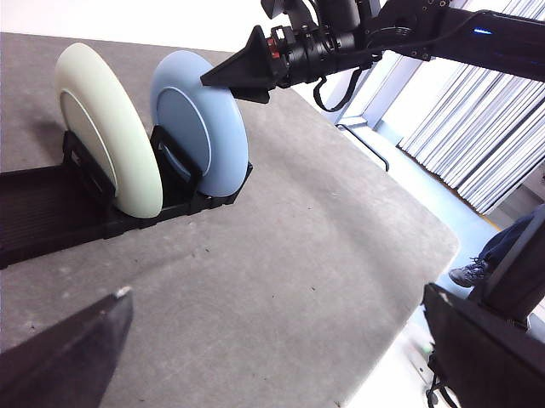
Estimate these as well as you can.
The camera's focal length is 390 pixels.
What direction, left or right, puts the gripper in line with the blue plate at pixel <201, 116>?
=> Left
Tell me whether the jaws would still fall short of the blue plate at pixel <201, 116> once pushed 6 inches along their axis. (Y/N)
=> Y
